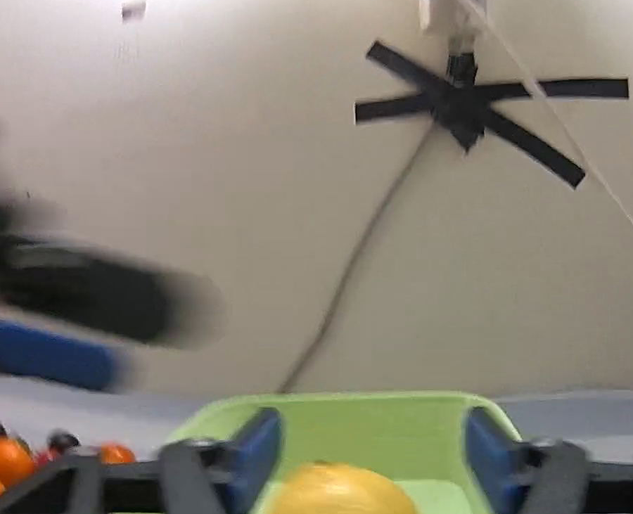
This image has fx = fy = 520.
Relative to the camera, the surface at (513,194) sits at a depth of 16.8 inches.
The camera sees the surface at (446,381) at a depth of 18.1 inches.
In camera coordinates, the surface at (422,208) has a depth of 17.5 inches.
Between the surface at (576,427) and the surface at (377,252), the one more in the foreground is the surface at (576,427).
